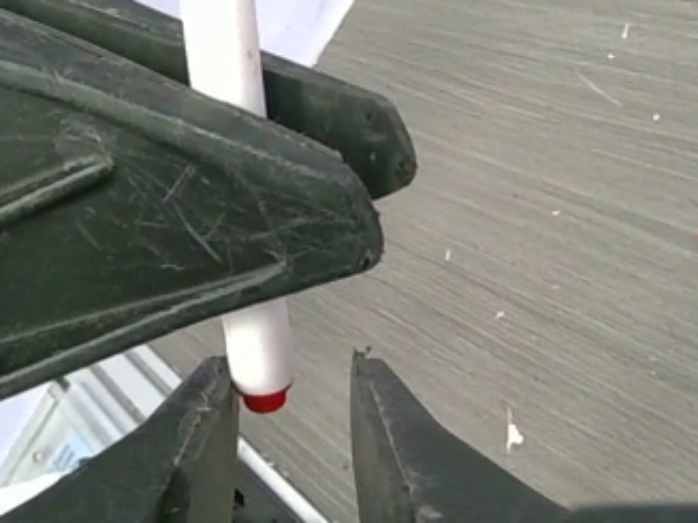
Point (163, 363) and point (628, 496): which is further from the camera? Point (163, 363)
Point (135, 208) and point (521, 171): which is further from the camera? Point (521, 171)
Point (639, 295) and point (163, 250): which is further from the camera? Point (639, 295)
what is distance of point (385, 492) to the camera 8.9 cm
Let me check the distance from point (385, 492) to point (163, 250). 4.5 cm
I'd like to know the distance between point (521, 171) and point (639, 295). 11.2 cm
